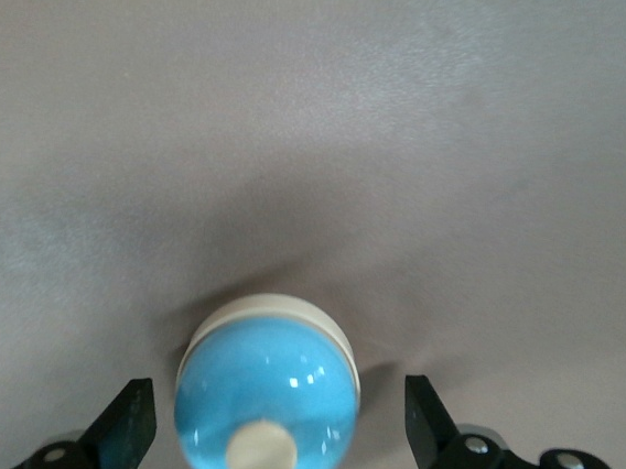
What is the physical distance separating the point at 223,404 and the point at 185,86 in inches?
3.94

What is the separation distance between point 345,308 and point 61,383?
109mm

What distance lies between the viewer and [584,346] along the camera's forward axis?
16.3 cm

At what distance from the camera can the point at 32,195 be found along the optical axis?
0.143 metres

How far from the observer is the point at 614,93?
0.477 ft

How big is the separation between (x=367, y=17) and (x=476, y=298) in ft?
0.346

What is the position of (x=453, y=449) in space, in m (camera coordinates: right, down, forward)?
(0.034, 0.053, 0.104)

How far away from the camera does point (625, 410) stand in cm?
16.8

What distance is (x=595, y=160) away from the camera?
0.149 metres

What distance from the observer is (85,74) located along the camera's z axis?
5.39 inches

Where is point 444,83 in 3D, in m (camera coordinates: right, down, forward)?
(0.044, -0.051, 0.142)

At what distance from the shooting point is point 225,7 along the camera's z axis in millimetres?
135

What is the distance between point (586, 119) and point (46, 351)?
209 mm

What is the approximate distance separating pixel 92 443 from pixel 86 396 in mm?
52

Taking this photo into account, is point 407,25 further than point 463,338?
No

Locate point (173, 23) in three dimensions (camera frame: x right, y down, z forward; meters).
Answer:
(-0.045, -0.068, 0.135)

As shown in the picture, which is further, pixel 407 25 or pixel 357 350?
pixel 357 350

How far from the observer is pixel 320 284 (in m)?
0.154

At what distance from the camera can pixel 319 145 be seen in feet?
0.474

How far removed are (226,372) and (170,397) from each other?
51mm
